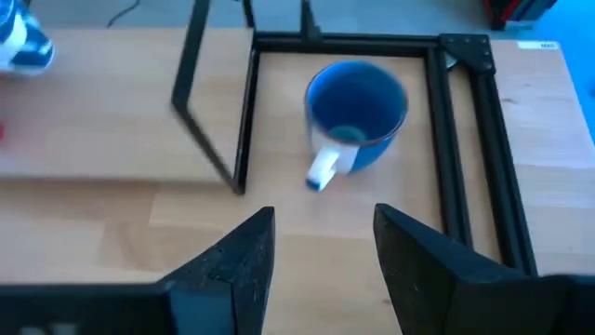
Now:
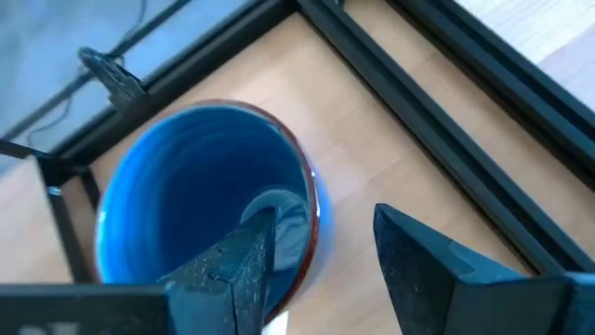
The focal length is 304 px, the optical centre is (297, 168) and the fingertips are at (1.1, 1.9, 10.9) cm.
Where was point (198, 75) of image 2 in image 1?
[352, 51]
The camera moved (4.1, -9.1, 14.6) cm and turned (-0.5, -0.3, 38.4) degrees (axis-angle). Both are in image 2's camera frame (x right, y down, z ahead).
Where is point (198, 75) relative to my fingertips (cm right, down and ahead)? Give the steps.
Match in image 1: (352, 51)
Lens distortion: small
Corrected for the turn = (352, 51) rotated by (0.5, 0.3, -38.4) degrees = (268, 39)
Disparity in x = 268 - 198 = 70 px
Pixels from centre = 268 - 297 = -29 px
Depth = (focal length * move right - pixels from centre * move ahead) / disparity = (304 * 4.1 - (-29) * 14.6) / 70 = (1246.4 - (-423.4)) / 70 = 1669.8 / 70 = 23.9 cm
Right of the camera = (x - centre x) * depth / focal length = (198 - 297) * 23.9 / 304 = -7.8 cm
Down from the camera = (y - centre y) * depth / focal length = (75 - 168) * 23.9 / 304 = -7.3 cm
From the fingertips = (right, down, depth) - fingertips = (-7.8, -7.3, 23.9) - (1.1, 1.9, 10.9) = (-8.9, -9.2, 13.0) cm
Between the fingers? no
